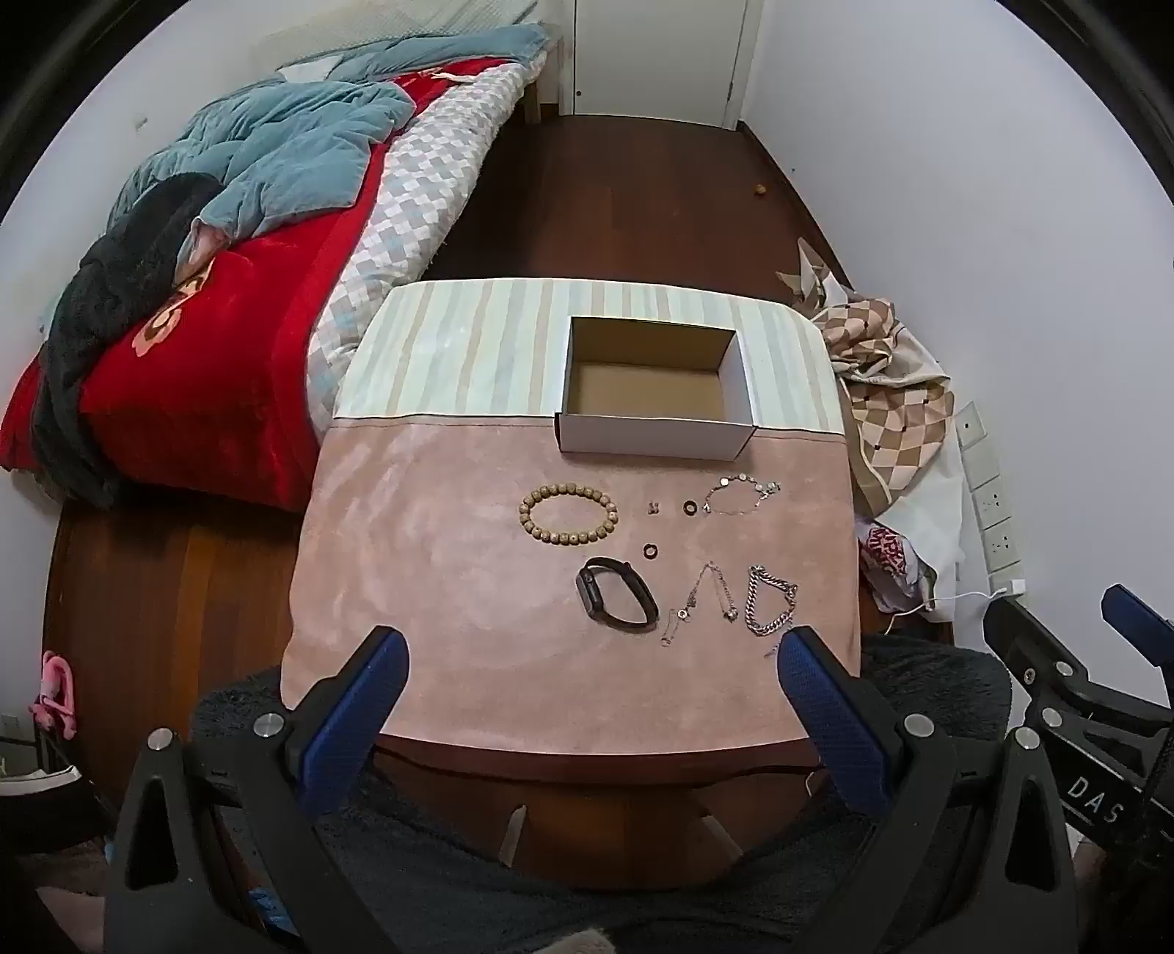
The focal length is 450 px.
the cardboard box near 650,389 depth value (cm): 48
width across the black strap near 588,591 (cm): 6
the black strap near 588,591 z-depth (cm): 39
lens-to-striped cloth near 483,346 distance (cm): 49
d(the black strap near 588,591, the striped cloth near 483,346) (cm): 31
